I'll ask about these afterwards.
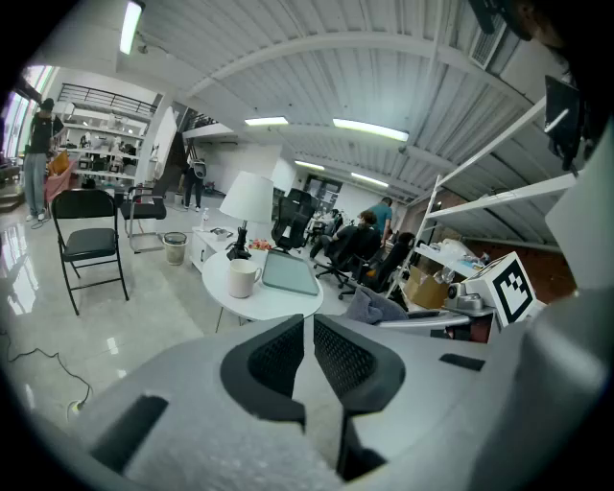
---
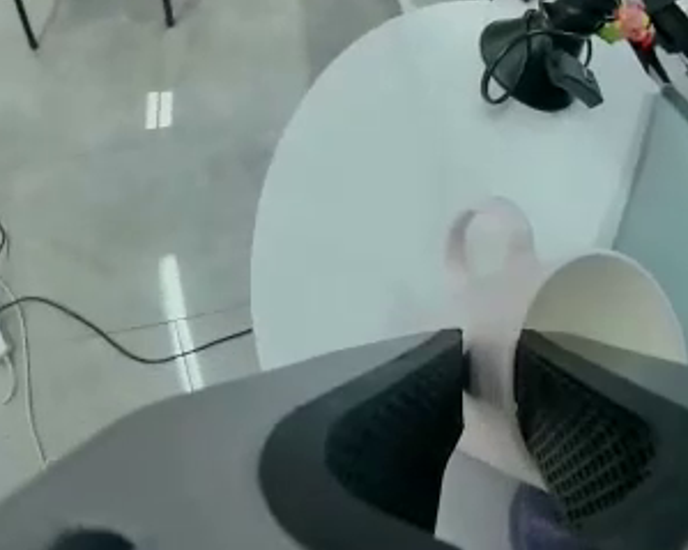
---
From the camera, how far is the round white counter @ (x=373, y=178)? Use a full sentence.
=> Judging by eye, the round white counter @ (x=373, y=178) is 19 cm from the camera.
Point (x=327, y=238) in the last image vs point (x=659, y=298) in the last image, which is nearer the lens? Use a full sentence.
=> Of point (x=327, y=238) in the last image and point (x=659, y=298) in the last image, the lower depth value goes to point (x=659, y=298) in the last image.
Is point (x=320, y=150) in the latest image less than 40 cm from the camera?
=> yep
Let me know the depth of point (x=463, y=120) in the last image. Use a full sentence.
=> From the lens, point (x=463, y=120) in the last image is about 20 cm away.
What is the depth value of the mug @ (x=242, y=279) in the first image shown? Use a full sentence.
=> The mug @ (x=242, y=279) in the first image shown appears at a camera distance of 38 cm.
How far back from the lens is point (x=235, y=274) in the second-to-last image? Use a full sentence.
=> Point (x=235, y=274) in the second-to-last image sits 37 cm from the camera.
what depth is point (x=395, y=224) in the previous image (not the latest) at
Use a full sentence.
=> From the lens, point (x=395, y=224) in the previous image (not the latest) is about 479 cm away.
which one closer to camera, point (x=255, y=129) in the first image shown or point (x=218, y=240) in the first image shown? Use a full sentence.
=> The nearer to the camera, of point (x=255, y=129) in the first image shown and point (x=218, y=240) in the first image shown, is point (x=218, y=240) in the first image shown.
